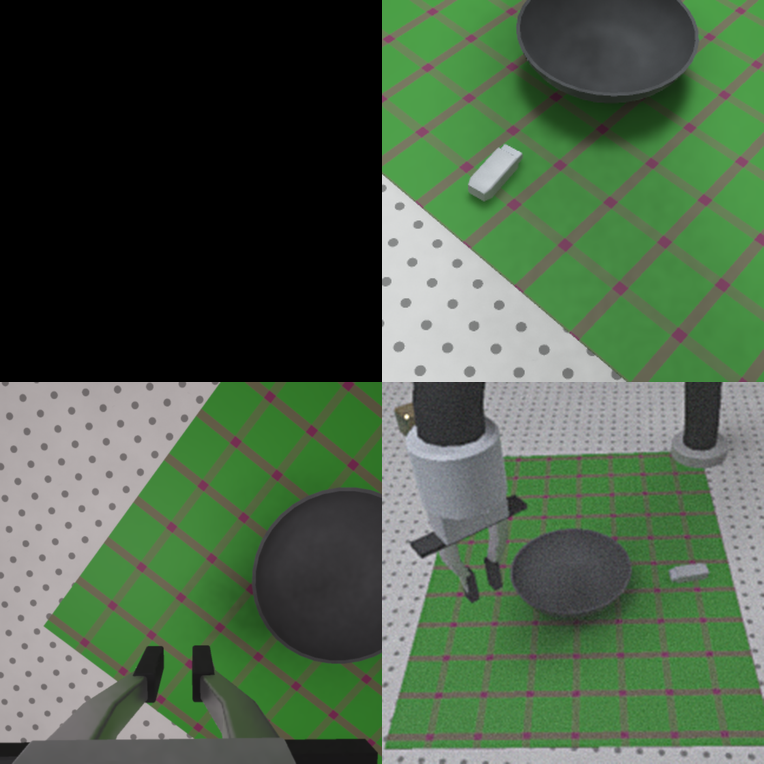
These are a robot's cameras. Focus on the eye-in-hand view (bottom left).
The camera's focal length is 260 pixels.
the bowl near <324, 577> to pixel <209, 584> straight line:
11.2 cm
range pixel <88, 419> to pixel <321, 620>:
29.7 cm
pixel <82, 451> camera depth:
25.7 cm
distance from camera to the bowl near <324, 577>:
25.7 cm
